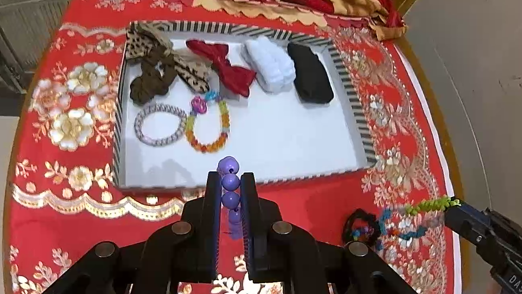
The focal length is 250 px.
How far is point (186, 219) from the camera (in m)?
0.089
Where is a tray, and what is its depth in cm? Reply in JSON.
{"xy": [282, 137], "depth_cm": 32.4}
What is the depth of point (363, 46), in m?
0.476
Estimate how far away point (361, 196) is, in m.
0.312
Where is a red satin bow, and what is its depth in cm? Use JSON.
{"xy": [237, 79], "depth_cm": 31.4}
